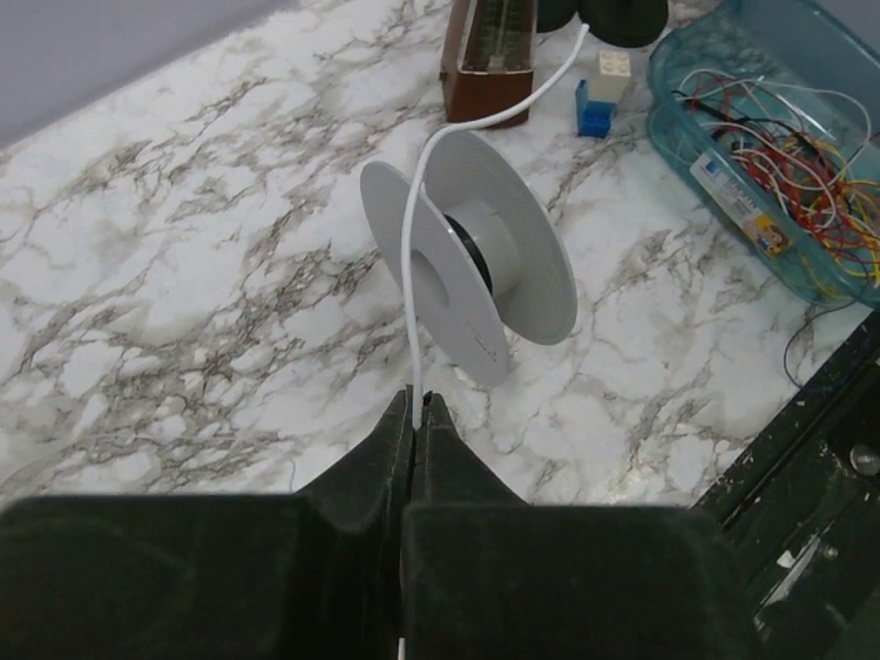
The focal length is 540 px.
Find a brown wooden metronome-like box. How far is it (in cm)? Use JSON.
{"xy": [487, 74], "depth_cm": 54.0}
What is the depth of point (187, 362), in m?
0.495
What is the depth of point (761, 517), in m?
0.496
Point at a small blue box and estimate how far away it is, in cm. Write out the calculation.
Position in the image: (594, 113)
Edges: (576, 109), (615, 109)
Span in the image = 615 − 576 = 39 px
Actual span ≈ 4.2 cm
Depth = focal length × actual span / span in the image = 540 × 4.2 / 39 = 58.2 cm
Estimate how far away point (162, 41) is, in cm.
58.0
